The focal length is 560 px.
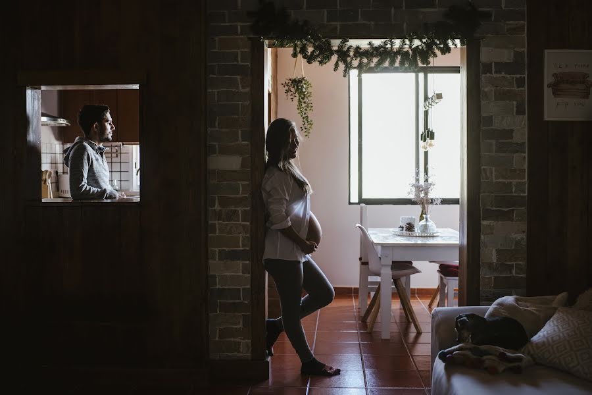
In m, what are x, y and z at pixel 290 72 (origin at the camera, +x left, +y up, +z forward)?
(0.06, 1.36, 6.14)

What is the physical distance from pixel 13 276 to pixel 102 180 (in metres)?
0.81

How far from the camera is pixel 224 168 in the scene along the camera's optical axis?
350 centimetres

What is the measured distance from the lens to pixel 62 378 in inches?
137

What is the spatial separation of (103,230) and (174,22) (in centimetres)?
135

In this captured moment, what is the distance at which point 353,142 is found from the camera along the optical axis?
247 inches

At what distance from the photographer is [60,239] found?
3523 mm

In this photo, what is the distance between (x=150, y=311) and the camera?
350cm

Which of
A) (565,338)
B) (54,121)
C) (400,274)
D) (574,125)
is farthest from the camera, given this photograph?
(54,121)

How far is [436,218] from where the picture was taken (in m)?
6.09

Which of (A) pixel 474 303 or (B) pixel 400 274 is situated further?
(B) pixel 400 274

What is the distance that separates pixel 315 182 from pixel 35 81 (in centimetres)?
331

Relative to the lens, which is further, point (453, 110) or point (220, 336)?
point (453, 110)

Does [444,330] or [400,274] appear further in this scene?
[400,274]

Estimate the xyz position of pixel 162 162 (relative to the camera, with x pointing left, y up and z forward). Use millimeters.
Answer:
(819, 212, 3449)

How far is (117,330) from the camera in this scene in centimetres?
349

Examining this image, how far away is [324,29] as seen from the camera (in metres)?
3.42

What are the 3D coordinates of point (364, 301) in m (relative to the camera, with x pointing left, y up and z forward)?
(-0.65, -0.98, 5.27)

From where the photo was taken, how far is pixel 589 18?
334 centimetres

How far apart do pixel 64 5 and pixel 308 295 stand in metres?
2.37

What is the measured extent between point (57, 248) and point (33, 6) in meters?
1.51

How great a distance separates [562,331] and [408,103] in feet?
13.5

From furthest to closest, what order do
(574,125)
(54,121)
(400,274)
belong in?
(54,121) > (400,274) > (574,125)
